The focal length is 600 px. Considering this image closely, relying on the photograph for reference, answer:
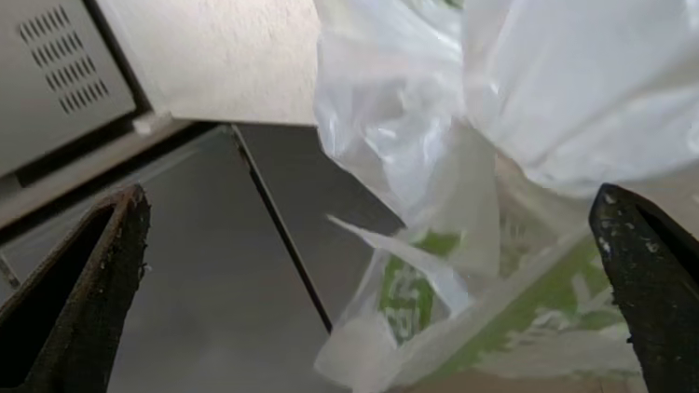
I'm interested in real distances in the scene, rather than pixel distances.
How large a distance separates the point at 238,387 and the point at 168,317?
0.175 m

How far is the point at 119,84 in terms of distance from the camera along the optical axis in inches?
37.16

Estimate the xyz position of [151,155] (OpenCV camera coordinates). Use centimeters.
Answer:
(-28.6, -6.1, 87.0)

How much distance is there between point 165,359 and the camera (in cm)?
86.7

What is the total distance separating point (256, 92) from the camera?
59.8 centimetres

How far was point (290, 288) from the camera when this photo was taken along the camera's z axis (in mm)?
976

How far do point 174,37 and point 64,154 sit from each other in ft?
1.106

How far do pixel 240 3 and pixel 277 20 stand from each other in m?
0.058

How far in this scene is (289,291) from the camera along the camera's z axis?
0.975 metres

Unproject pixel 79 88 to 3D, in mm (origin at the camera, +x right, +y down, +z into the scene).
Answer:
(-408, -165, 907)

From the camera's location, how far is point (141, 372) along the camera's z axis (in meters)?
0.848

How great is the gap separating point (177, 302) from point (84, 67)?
0.381 meters

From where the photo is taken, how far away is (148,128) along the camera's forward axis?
35.10 inches

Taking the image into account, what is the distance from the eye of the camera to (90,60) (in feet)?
2.987

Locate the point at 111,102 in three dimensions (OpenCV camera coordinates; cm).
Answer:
(-37.2, -14.8, 94.0)

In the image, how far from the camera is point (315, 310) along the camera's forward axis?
1.009 m

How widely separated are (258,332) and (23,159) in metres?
0.435
